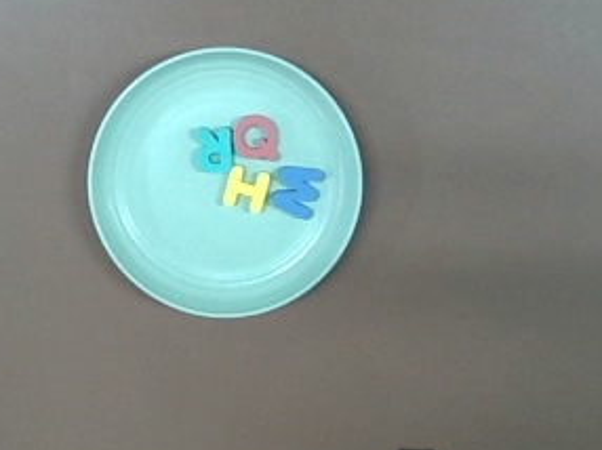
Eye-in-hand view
the mint plate at <150, 198> span across: 20.0 cm
